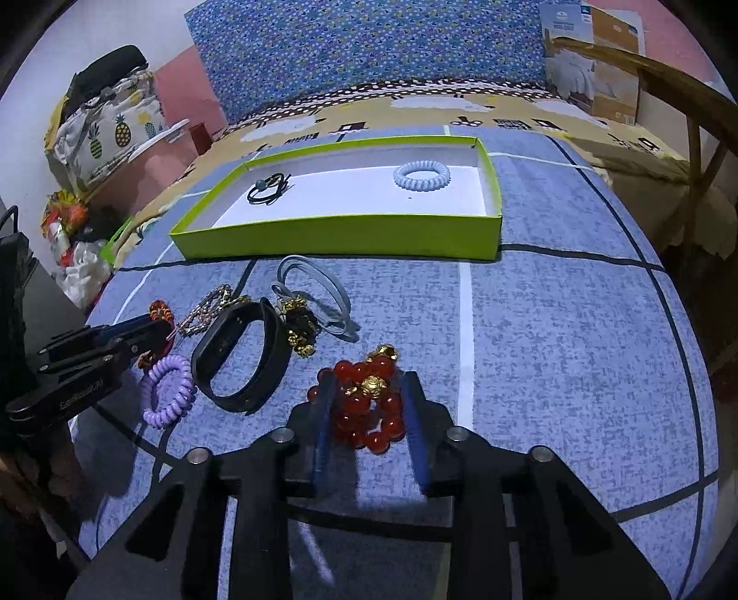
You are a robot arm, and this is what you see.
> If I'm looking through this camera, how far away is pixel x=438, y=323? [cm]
~14.4 centimeters
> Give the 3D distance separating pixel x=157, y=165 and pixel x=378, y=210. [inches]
~41.7 inches
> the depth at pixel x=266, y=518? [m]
~0.046 meters
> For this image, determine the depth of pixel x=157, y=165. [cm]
~74.3 centimeters
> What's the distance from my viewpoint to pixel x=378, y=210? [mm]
~217 millimeters
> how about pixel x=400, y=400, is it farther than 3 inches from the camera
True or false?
true
